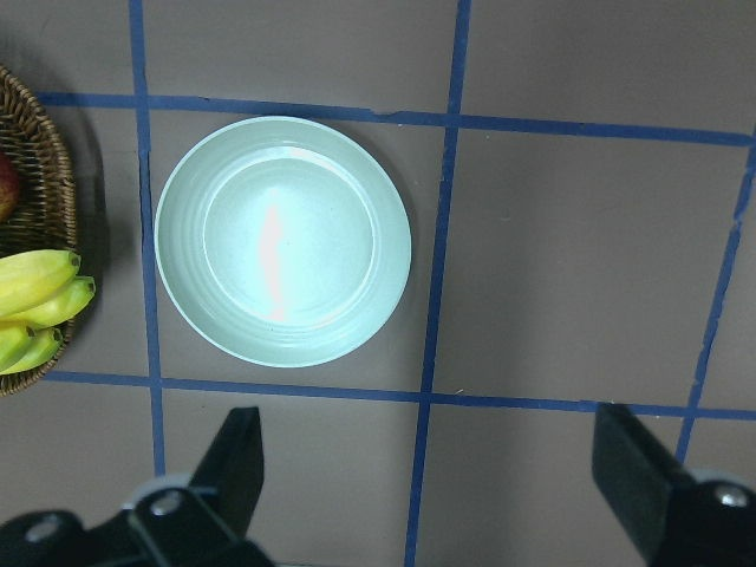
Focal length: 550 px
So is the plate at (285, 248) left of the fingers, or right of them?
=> Pretty sure it's left.
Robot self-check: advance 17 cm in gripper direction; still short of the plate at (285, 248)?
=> yes
